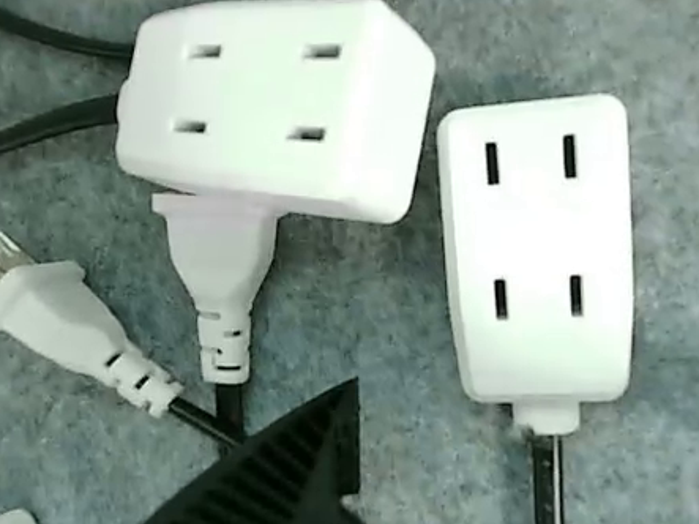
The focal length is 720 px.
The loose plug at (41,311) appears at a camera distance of 0.144 m.
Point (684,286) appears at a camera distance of 0.116 m.
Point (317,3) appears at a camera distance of 0.116 m.
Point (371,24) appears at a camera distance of 0.111 m.
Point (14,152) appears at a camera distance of 0.157 m.
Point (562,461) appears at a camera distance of 0.125 m.
